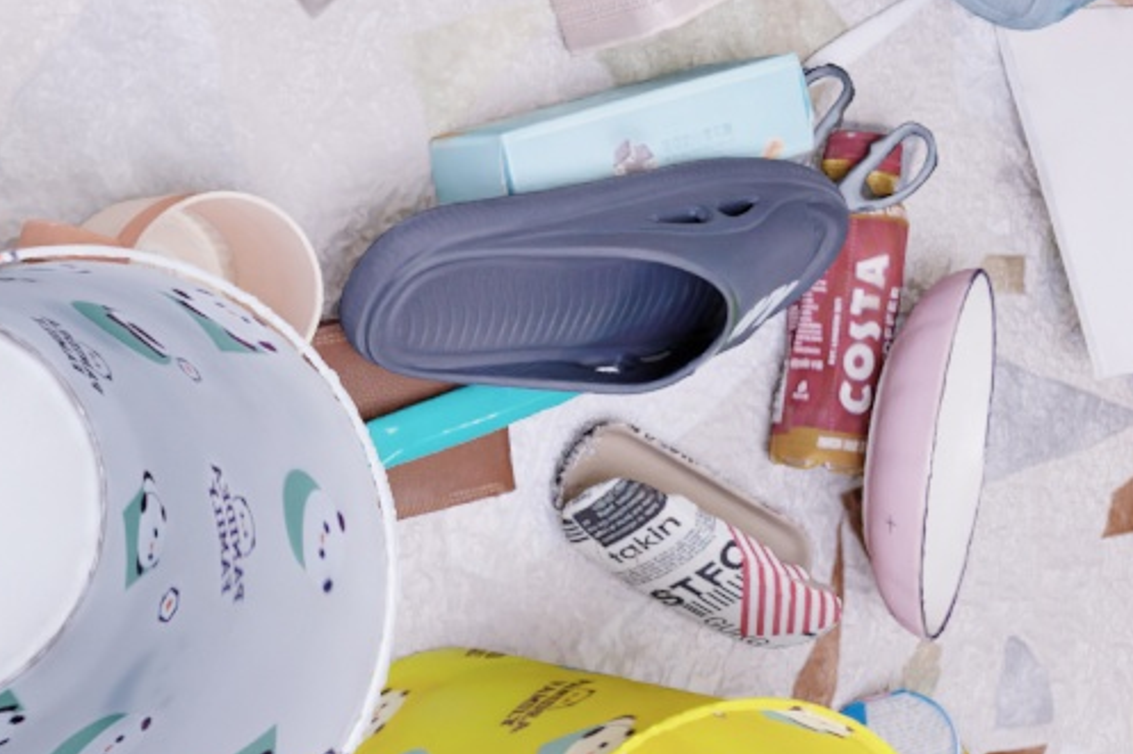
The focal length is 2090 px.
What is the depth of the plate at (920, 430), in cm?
107.4
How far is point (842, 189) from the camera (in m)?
1.041
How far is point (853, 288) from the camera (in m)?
1.050
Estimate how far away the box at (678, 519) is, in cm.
105.3
